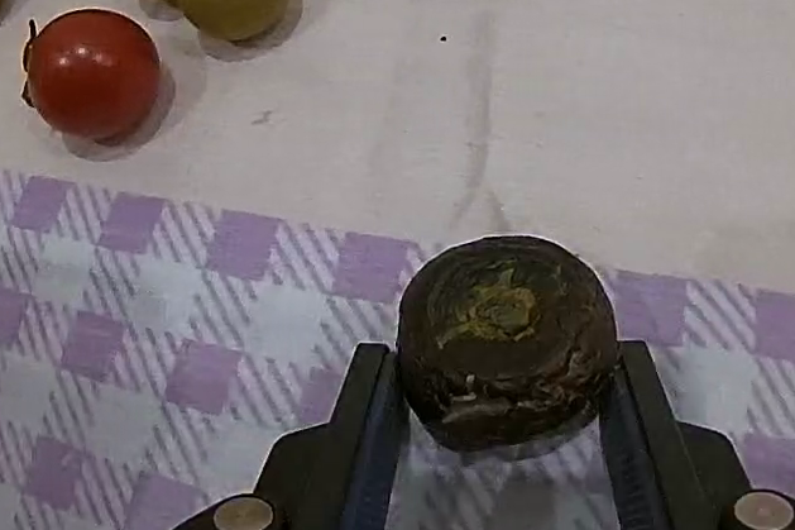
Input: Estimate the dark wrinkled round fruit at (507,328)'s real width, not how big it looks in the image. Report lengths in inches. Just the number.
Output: 1.3
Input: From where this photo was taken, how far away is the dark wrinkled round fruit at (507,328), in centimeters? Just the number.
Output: 11.0
